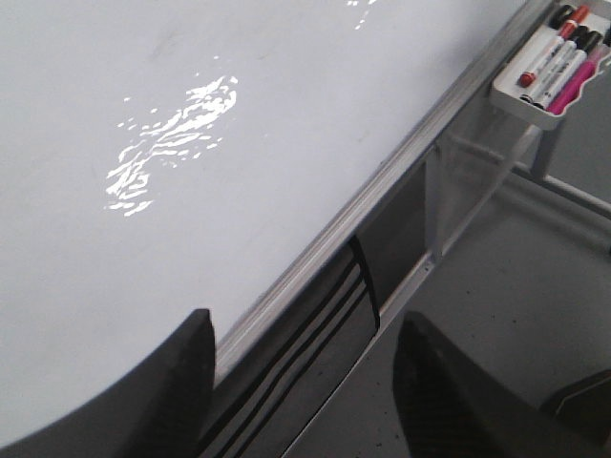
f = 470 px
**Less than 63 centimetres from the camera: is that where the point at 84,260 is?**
Yes

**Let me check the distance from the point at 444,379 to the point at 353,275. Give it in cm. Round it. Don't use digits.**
Forty-one centimetres

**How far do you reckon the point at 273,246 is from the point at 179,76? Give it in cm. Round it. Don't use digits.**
Twelve centimetres

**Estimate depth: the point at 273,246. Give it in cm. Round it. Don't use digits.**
Thirty-one centimetres

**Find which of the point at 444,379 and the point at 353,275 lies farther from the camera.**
The point at 353,275

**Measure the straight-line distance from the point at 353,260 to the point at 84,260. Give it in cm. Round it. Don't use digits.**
Twenty-seven centimetres

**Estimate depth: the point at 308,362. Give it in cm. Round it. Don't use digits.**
Fifty-one centimetres

